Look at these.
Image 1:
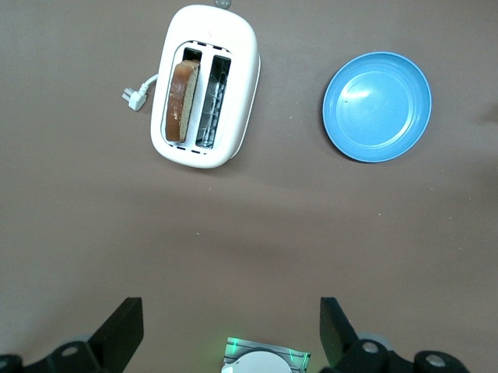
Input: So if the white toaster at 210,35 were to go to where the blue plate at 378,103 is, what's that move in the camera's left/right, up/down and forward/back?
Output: 0.293 m to the right; 0.044 m down; 0.162 m forward
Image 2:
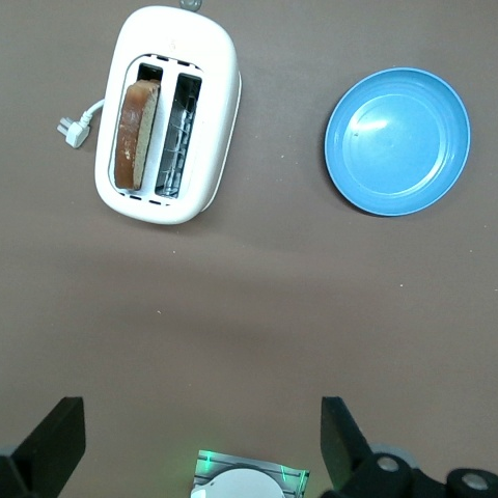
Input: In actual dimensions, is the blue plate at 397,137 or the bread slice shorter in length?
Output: the bread slice
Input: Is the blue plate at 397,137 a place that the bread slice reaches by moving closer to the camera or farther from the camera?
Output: farther
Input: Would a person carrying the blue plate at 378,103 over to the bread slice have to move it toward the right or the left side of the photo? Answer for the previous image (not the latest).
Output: left
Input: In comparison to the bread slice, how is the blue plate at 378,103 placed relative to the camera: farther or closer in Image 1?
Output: farther
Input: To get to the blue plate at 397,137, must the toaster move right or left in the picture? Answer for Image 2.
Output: right
